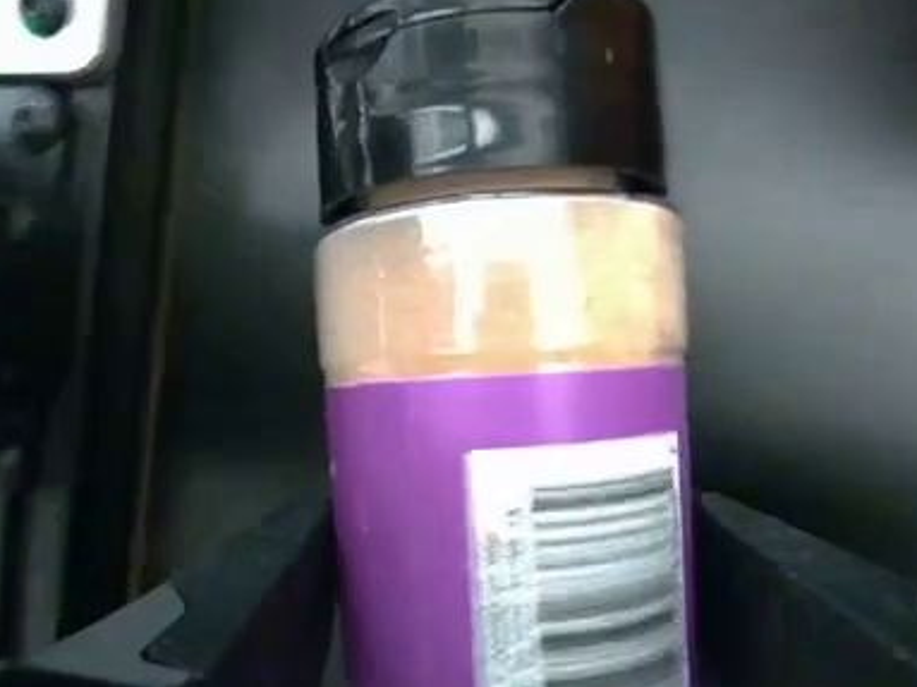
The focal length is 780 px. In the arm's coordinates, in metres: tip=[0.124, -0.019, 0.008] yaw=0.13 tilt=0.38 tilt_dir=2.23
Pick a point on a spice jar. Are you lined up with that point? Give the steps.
Spice jar: pixel (506, 362)
Where the gripper would land: (492, 526)
Offset right in the image: about 0.005 m
Offset up in the image: about 0.023 m
Image right, in the arm's axes = (cos(yaw), sin(yaw)) = (cos(0.13), sin(0.13)) = (0.992, 0.130)
Image up, in the arm's axes = (-sin(yaw), cos(yaw)) = (-0.130, 0.992)
Move = offset right * image right + offset up * image up = 0.005 * (0.992, 0.130) + 0.023 * (-0.130, 0.992) = (0.002, 0.023) m
New position = tip + move = (0.124, -0.019) + (0.002, 0.023) = (0.126, 0.004) m
Length of the move = sqrt(0.002^2 + 0.023^2) = 0.023 m
Lined up (within 0.02 m)? 0.023 >= 0.02, so no
